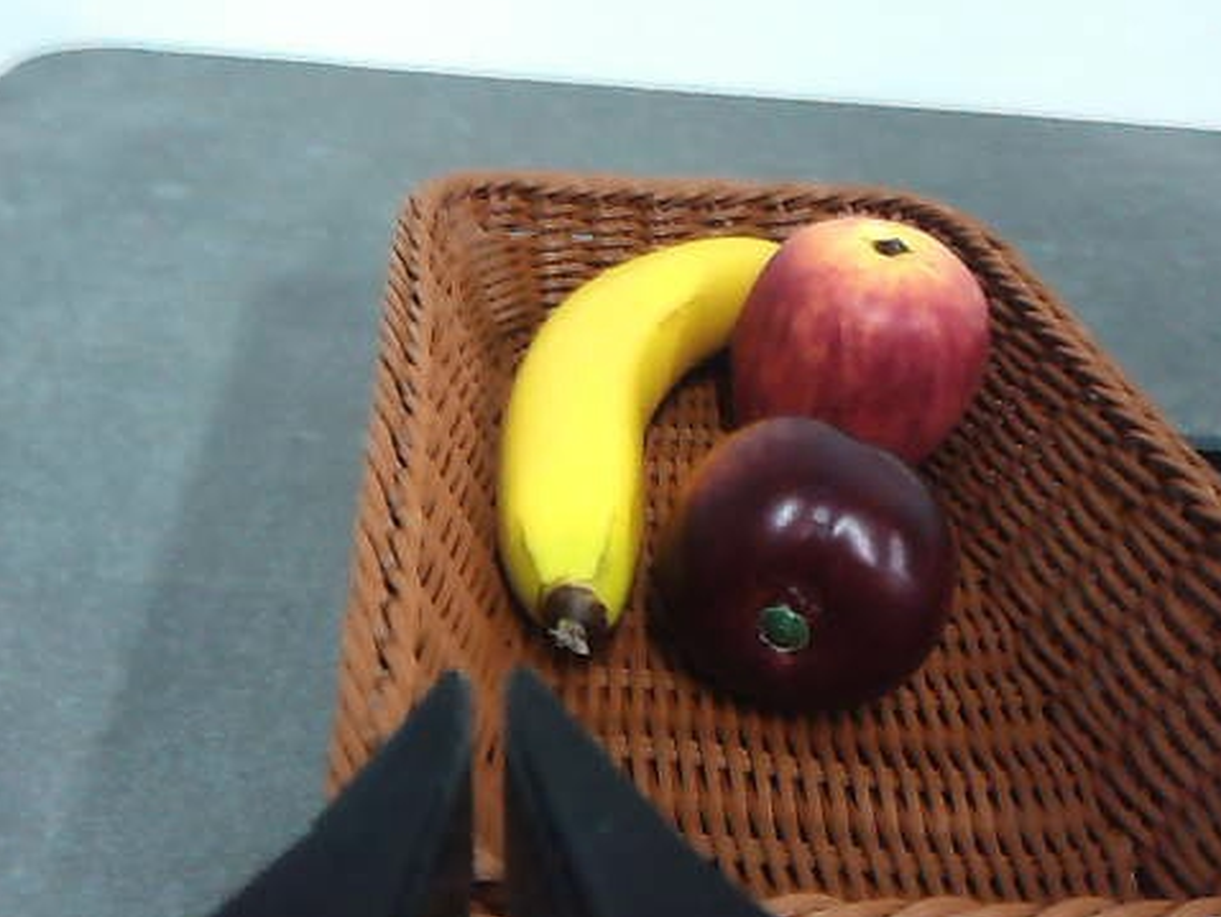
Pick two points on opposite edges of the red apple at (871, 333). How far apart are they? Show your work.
Real size ~ 6.5 cm
Endpoints: (747, 305), (984, 359)
Size in the image = sqrt((984 - 747)**2 + (359 - 305)**2) = 243 px
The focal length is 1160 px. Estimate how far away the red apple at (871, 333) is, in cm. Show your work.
Distance from the camera = focal length * real size / size in the image = 1160 * 6.5 / 243 = 31.0 cm
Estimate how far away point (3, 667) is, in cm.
27.6
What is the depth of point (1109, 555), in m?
0.277
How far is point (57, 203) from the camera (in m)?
0.504
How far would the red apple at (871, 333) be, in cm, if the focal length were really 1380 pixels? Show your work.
Distance from the camera = focal length * real size / size in the image = 1380 * 6.5 / 243 = 36.9 cm
